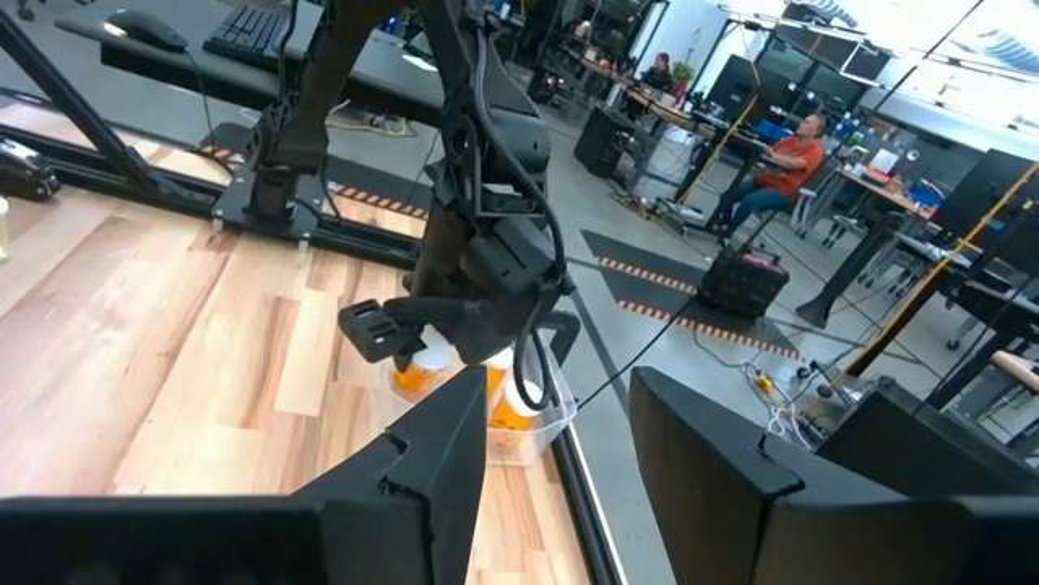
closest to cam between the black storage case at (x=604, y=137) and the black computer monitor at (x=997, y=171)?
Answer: It's the black computer monitor.
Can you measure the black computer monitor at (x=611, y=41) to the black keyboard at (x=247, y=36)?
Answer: Best guess: 520.6 centimetres.
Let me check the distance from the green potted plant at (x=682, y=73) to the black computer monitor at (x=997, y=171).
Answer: About 300.0 centimetres, straight-line.
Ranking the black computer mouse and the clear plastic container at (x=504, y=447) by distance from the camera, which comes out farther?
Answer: It would be the black computer mouse.
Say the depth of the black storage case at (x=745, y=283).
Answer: Roughly 354.0 centimetres from the viewpoint.
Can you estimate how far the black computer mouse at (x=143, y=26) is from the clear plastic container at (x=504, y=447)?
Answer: Somewhere around 96.3 centimetres.
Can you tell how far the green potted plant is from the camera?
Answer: The green potted plant sits about 505.5 centimetres away.
